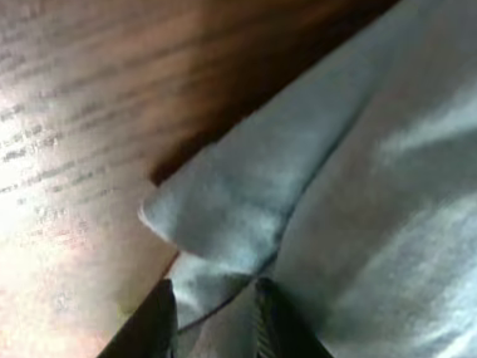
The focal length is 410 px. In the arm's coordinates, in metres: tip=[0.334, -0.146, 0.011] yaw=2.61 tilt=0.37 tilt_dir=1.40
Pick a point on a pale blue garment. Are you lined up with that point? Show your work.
Pale blue garment: at (416, 179)
Spot straight below the gripper: (212, 283)
Gap right in the picture ≈ 0.033 m
Gap up in the picture ≈ 0.040 m
Picture right, in the arm's axes = (cos(yaw), sin(yaw)) = (cos(2.61), sin(2.61)) = (-0.862, 0.507)
Picture up, in the arm's axes = (-sin(yaw), cos(yaw)) = (-0.507, -0.862)
Move = gap right * picture right + gap up * picture up = 0.033 * (-0.862, 0.507) + 0.040 * (-0.507, -0.862) = (-0.049, -0.018) m
Target = tip + move = (0.334, -0.146) + (-0.049, -0.018) = (0.285, -0.164) m
Distance to move = sqrt((-0.049)^2 + (-0.018)^2) = 0.052 m
Lined up (within 0.02 m)? 0.052 >= 0.02, so no
